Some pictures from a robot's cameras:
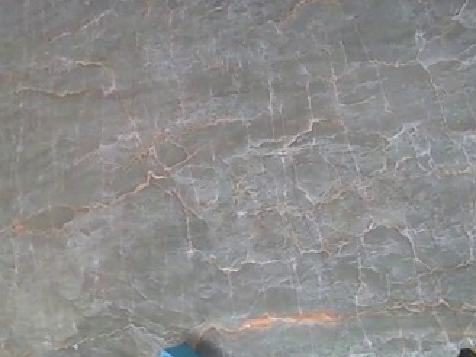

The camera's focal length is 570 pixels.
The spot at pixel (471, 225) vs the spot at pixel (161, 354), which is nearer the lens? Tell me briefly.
the spot at pixel (471, 225)
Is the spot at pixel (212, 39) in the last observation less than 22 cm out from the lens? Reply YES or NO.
NO
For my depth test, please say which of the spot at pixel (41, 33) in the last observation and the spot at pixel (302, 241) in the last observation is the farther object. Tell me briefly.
The spot at pixel (41, 33) in the last observation is the more distant one.
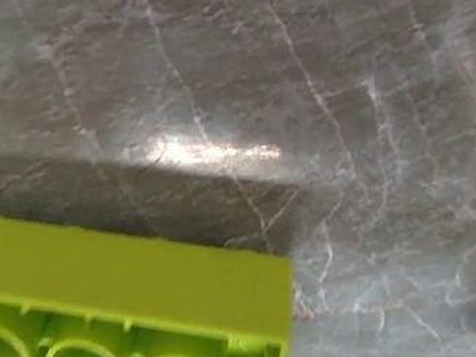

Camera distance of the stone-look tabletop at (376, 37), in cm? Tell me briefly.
Its depth is about 8.1 cm.
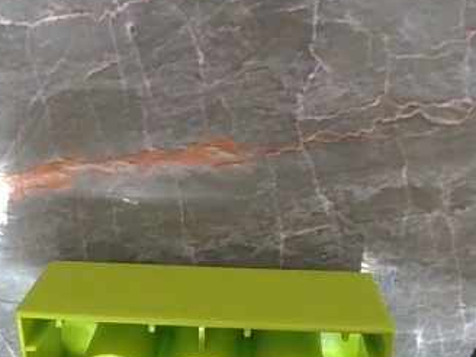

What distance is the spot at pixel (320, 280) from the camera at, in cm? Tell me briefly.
The camera is 11.0 cm from the spot at pixel (320, 280).
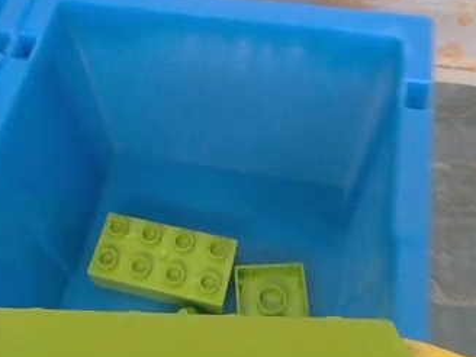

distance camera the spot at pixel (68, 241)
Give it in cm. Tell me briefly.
Around 26.3 cm.
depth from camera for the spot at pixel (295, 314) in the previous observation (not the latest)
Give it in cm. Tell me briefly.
9.9 cm or so.
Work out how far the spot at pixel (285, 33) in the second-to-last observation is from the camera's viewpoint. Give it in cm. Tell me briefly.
10.1 cm or so.
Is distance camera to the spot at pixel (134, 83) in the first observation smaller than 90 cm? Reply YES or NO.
YES
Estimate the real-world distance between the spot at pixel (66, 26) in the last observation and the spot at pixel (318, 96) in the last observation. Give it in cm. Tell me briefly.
Roughly 10.7 cm.
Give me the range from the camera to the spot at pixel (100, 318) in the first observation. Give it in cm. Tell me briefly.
The depth is 35.1 cm.
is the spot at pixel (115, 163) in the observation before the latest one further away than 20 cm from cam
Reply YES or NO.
NO
